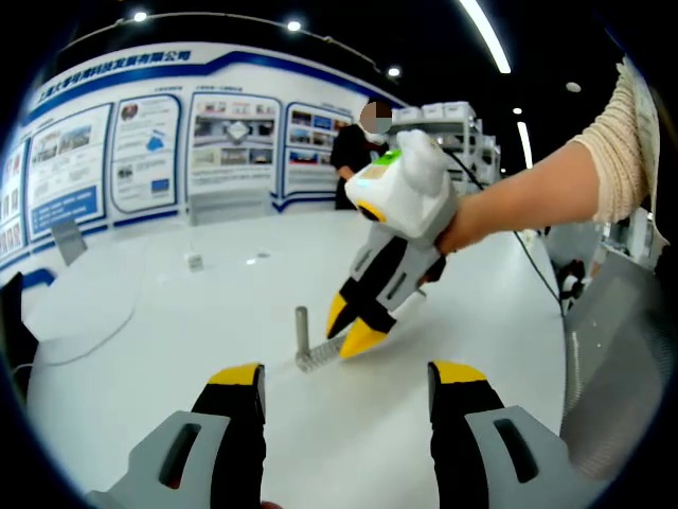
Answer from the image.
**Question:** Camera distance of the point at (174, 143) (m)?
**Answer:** Its depth is about 1.363 metres.

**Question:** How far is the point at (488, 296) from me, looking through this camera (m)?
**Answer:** Maybe 0.350 metres.

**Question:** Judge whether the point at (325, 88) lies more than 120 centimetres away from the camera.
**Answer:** yep

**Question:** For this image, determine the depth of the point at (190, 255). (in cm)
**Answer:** Looks like 36.8 centimetres.

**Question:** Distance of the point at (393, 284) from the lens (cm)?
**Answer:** The depth is 18.5 centimetres.

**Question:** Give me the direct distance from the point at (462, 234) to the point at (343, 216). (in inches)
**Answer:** 38.8 inches or so.

